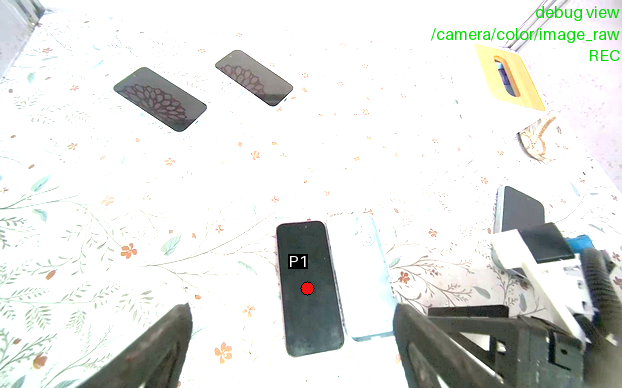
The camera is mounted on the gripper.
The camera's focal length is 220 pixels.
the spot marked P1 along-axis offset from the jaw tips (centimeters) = 13.3
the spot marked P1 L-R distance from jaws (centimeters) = 2.2 right
